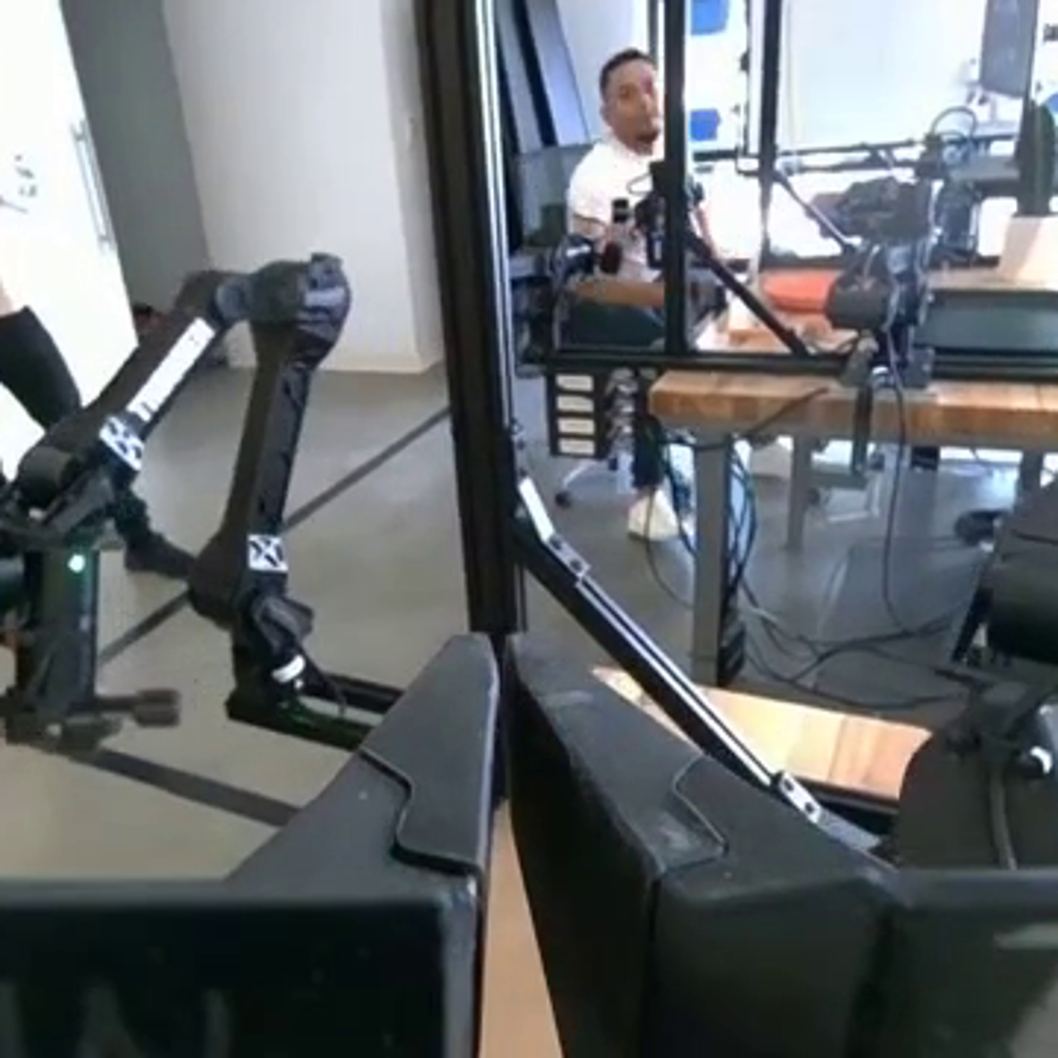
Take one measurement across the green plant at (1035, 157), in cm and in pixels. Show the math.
Actual size ≈ 24.7 cm
Edges: (1030, 216), (1040, 108)
Size in pixels = √((1040 - 1030)² + (216 - 108)²) = 108 px
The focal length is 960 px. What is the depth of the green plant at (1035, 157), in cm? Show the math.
Distance = focal length · actual size / size in pixels = 960 · 24.7 / 108 = 219.6 cm
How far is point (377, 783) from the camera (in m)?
0.071
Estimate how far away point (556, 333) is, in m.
2.016
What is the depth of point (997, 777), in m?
0.349
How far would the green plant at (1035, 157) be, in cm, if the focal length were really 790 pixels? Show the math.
Distance = focal length · actual size / size in pixels = 790 · 24.7 / 108 = 180.7 cm
